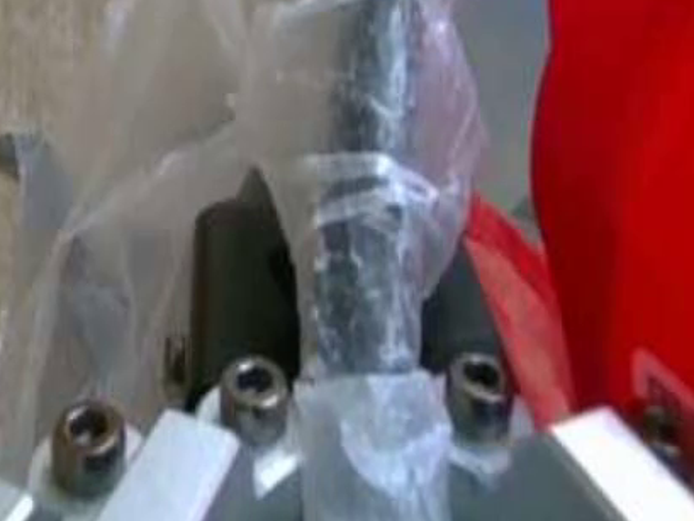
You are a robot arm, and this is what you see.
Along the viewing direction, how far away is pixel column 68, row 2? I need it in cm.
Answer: 43.8 cm.
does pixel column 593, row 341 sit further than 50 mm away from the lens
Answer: Yes.
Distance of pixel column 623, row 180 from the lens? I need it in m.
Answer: 0.100 m.
